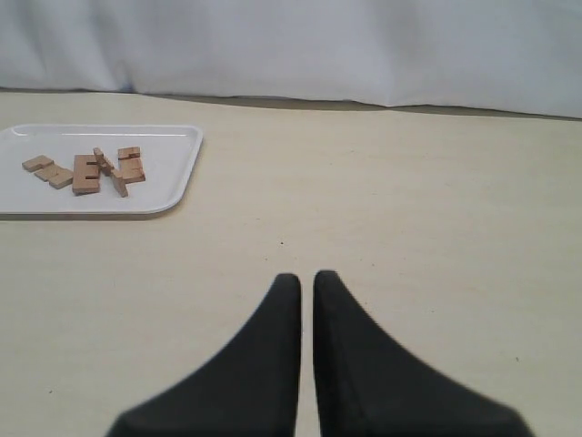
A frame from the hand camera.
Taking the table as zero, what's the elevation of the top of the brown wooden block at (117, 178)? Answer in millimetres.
16 millimeters
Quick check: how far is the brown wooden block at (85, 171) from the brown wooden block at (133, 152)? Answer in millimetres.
63 millimeters
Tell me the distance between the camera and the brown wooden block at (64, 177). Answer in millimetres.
496 millimeters
